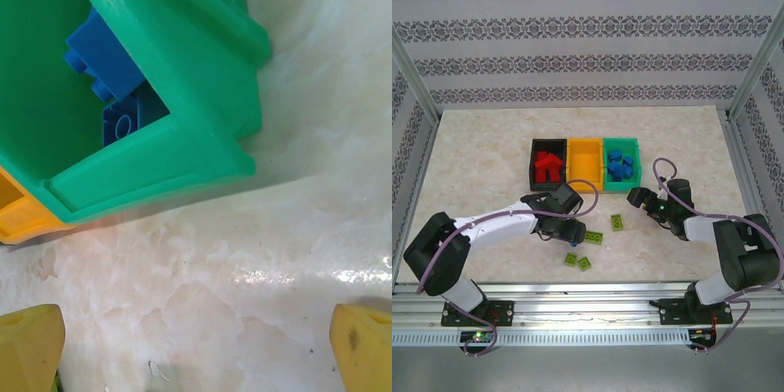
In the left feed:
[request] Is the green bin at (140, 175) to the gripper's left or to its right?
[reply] Left
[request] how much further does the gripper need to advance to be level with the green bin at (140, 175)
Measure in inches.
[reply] Approx. 1.8 in
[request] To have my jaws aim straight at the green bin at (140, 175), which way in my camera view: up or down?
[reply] Up
